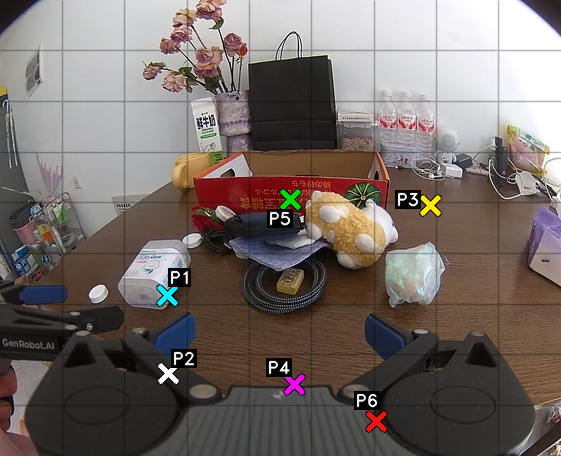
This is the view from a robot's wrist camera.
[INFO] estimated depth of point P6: 4.4 cm
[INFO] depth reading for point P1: 26.8 cm
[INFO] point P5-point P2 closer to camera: point P2
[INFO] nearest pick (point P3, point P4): point P4
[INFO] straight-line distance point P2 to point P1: 22.9 cm
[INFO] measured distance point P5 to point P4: 29.0 cm
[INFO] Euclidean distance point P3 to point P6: 50.2 cm
